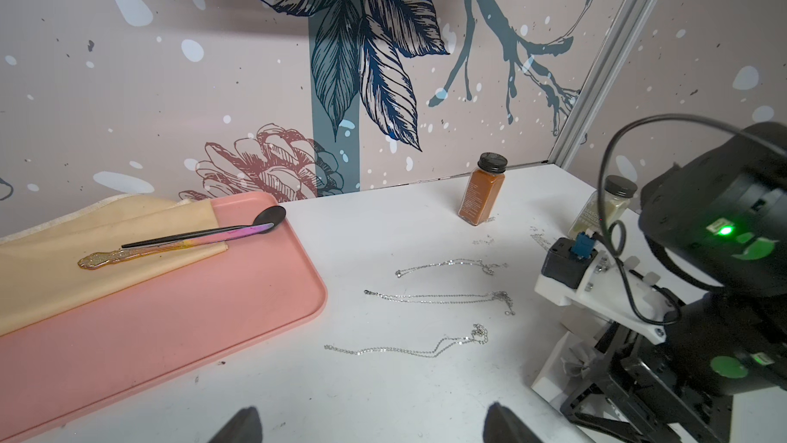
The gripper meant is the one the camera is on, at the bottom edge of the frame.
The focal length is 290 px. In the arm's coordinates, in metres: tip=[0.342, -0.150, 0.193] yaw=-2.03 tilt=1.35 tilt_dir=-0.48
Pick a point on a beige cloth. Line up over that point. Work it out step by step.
Beige cloth: at (28, 282)
Going straight down, the gripper lands: below the image
Gap right in the image ≈ -0.363 m
Gap up in the image ≈ 0.185 m
Image right, in the arm's axes = (cos(yaw), sin(yaw)) = (cos(-2.03), sin(-2.03)) = (-0.443, -0.896)
Image up, in the arm's axes = (-sin(yaw), cos(yaw)) = (0.896, -0.443)
Move = gap right * image right + gap up * image up = -0.363 * (-0.443, -0.896) + 0.185 * (0.896, -0.443) = (0.327, 0.243) m
New position = tip + move = (0.342, -0.150) + (0.327, 0.243) = (0.669, 0.093) m
Length of the move = sqrt(0.327^2 + 0.243^2) = 0.407 m
Lined up before moving (within 0.02 m)? 0.407 >= 0.02, so no
